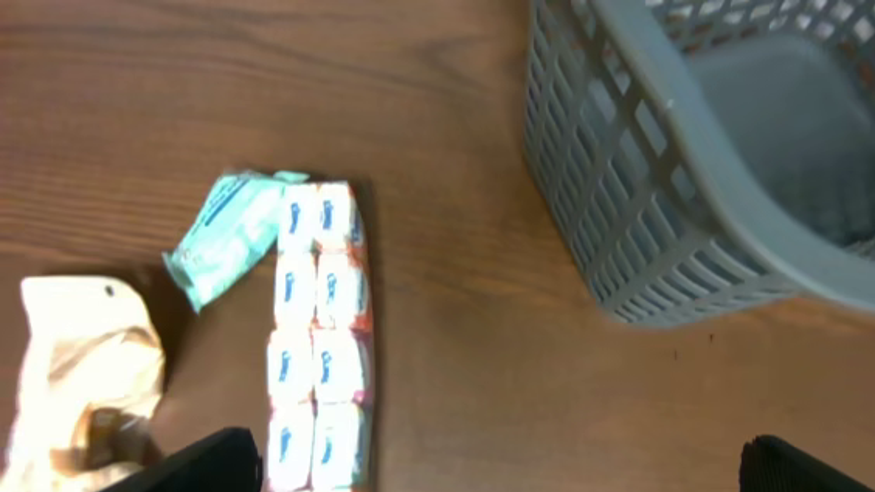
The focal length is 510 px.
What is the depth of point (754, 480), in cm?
9.1
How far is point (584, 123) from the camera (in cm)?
28.8
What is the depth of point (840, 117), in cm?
50.8
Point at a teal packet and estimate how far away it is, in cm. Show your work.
Location: (228, 239)
Edge pixels: (186, 292), (270, 177)
Size in the image = √((270 − 186)² + (292 − 177)²) = 142 px
Real size ≈ 10.8 cm
Distance from the camera = focal length × real size / size in the image = 510 × 10.8 / 142 = 38.8 cm
